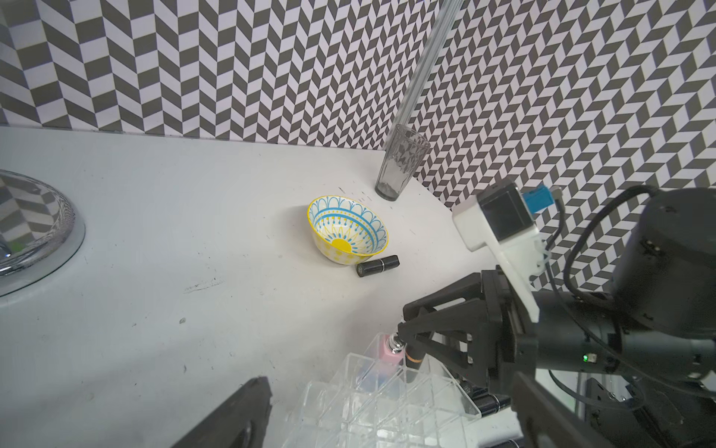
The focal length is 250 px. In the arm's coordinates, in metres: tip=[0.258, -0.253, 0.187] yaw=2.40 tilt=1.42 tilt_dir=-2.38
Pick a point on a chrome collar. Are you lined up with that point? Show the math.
Chrome collar: pixel (395, 347)
Going straight down, the gripper lands: below the image
Gap right in the image ≈ 0.060 m
Gap up in the image ≈ 0.085 m
Image right, in the arm's axes = (cos(yaw), sin(yaw)) = (cos(2.40), sin(2.40)) = (-0.737, 0.675)
Image up, in the arm's axes = (-sin(yaw), cos(yaw)) = (-0.675, -0.737)
Move = gap right × image right + gap up × image up = 0.060 × (-0.737, 0.675) + 0.085 × (-0.675, -0.737) = (-0.102, -0.022) m
New position = tip + move = (0.258, -0.253) + (-0.102, -0.022) = (0.156, -0.275) m
Distance to move = √((-0.102)² + (-0.022)²) = 0.104 m
Lined up (within 0.02 m)? 0.104 ≥ 0.02, so no
